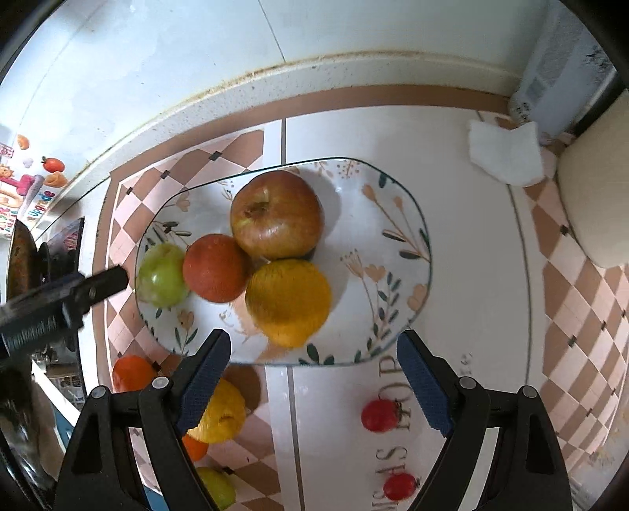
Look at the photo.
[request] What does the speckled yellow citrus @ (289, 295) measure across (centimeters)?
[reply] About 5.2 cm across.
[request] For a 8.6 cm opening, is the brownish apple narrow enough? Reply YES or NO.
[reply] YES
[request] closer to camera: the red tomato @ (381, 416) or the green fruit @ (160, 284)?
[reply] The nearer one is the red tomato.
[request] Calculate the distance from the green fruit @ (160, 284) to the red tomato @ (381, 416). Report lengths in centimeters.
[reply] Approximately 20.2 cm.
